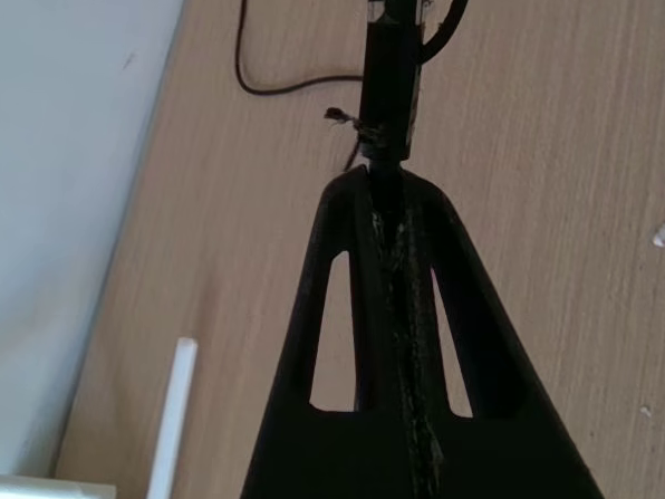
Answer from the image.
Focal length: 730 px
The point at (574, 49) is at a depth of 15 inches.
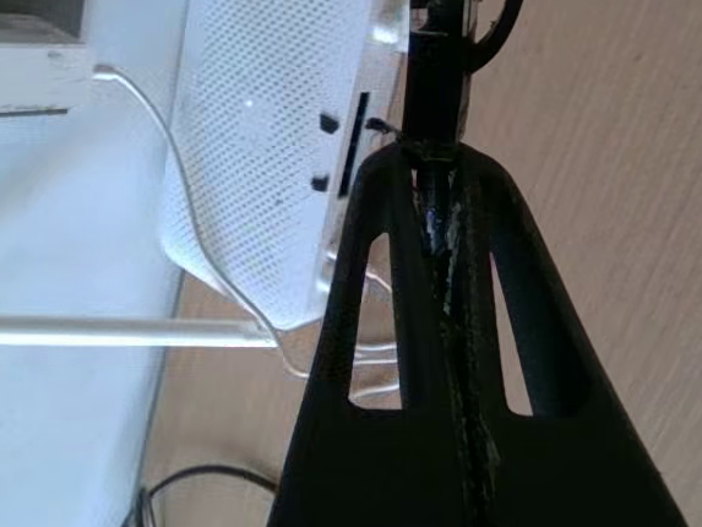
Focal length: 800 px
The router seen at (270, 109) is at a depth of 15 inches.
